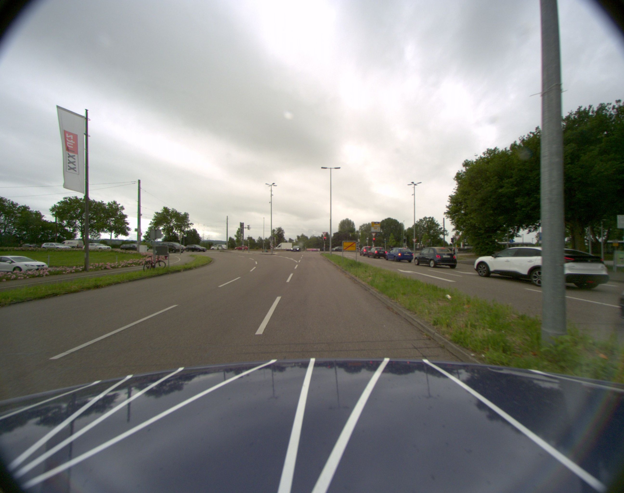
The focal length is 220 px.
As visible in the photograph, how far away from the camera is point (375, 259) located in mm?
25532

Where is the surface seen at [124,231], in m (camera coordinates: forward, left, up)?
(75.46, 64.93, 5.85)

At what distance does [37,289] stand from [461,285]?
54.6 ft

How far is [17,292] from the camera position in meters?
7.99

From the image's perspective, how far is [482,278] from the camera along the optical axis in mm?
10803

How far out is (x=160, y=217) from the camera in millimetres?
72651

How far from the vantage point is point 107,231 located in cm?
7623

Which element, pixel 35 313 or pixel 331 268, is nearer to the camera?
pixel 35 313

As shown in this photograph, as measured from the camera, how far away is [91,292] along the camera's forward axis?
363 inches

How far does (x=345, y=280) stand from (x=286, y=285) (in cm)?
281

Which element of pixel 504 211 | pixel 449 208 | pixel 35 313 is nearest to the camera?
pixel 35 313

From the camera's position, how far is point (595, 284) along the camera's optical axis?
7132mm

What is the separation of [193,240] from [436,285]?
83000 mm

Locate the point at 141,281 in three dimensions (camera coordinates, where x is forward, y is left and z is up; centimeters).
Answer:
(1225, 958, -181)

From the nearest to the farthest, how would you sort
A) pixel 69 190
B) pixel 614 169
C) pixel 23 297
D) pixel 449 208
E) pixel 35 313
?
pixel 35 313
pixel 23 297
pixel 614 169
pixel 69 190
pixel 449 208

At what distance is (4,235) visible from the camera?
73.0 meters

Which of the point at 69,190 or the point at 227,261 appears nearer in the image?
the point at 69,190

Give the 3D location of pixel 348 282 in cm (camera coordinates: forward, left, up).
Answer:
(982, -158, -151)

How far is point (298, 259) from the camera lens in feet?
89.4

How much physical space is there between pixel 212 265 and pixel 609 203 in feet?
99.4

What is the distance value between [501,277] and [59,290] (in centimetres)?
1852

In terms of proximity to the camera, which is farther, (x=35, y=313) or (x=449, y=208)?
(x=449, y=208)

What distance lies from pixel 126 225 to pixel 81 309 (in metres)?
91.7
